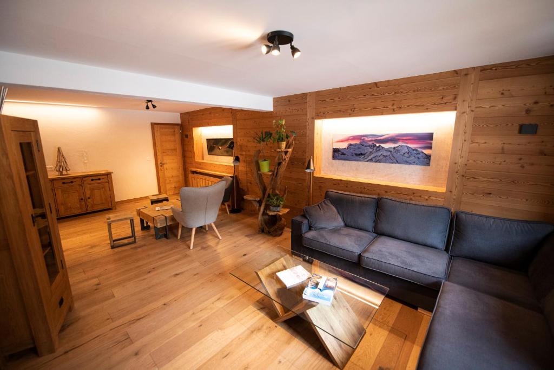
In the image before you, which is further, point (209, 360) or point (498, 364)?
point (209, 360)

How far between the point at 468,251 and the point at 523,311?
0.76m

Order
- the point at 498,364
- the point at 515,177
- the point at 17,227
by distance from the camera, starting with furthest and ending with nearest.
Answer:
the point at 515,177 > the point at 17,227 > the point at 498,364

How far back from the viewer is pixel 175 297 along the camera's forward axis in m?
2.35

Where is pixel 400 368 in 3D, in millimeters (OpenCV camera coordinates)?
(870, 1297, 1604)

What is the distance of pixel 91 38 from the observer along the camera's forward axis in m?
1.63

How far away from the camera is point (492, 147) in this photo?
2332mm

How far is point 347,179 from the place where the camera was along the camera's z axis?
3471 millimetres

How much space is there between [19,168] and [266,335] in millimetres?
2221

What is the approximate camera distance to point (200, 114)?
5801 millimetres

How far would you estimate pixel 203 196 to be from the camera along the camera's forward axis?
3.25 meters

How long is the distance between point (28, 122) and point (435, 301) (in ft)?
12.3

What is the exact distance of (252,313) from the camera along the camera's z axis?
212 centimetres

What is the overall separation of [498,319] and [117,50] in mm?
3418

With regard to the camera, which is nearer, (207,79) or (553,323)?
(553,323)

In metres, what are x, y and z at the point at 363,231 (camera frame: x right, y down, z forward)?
(1.09, 0.59, 2.88)

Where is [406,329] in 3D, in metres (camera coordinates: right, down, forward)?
(1.10, 1.22, 1.93)

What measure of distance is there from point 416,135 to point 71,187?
614cm

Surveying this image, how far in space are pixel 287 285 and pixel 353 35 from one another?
201 cm

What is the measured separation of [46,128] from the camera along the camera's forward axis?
4.60 metres

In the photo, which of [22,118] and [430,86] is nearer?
[22,118]

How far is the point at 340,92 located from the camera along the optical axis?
3.28 m

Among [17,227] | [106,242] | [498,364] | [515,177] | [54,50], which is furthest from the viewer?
[106,242]
